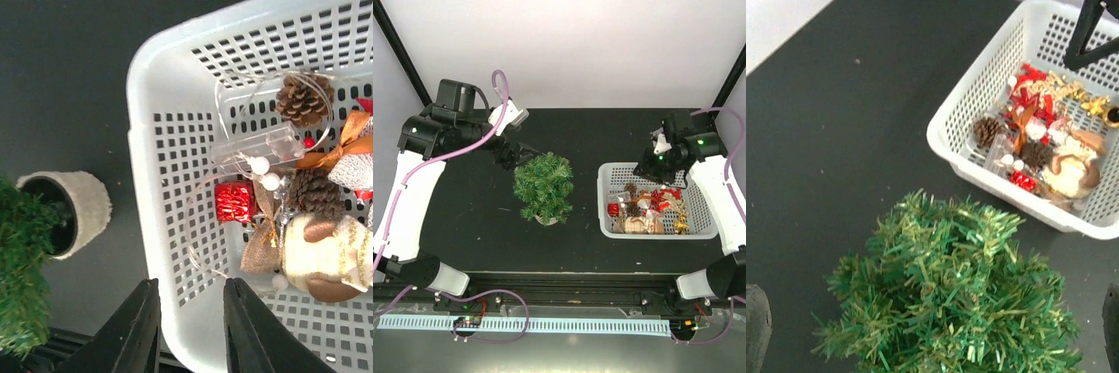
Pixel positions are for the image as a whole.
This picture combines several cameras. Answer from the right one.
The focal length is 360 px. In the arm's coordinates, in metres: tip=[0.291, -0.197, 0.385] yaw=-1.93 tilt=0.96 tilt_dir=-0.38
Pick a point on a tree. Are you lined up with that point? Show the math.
Tree: pixel (953, 307)
Going straight down, the gripper lands at: (933, 338)
Gap right in the image ≈ 0.009 m
Gap up in the image ≈ 0.013 m
Image right, in the arm's axes = (cos(yaw), sin(yaw)) = (cos(-1.93), sin(-1.93)) = (-0.352, -0.936)
Image up, in the arm's axes = (-sin(yaw), cos(yaw)) = (0.936, -0.352)
Move = gap right * image right + gap up * image up = 0.009 * (-0.352, -0.936) + 0.013 * (0.936, -0.352) = (0.009, -0.013) m
Target = tip + move = (0.291, -0.197) + (0.009, -0.013) = (0.300, -0.210) m
Length of the move = sqrt(0.009^2 + (-0.013)^2) = 0.016 m
Lined up (within 0.02 m)? 0.016 < 0.02, so yes
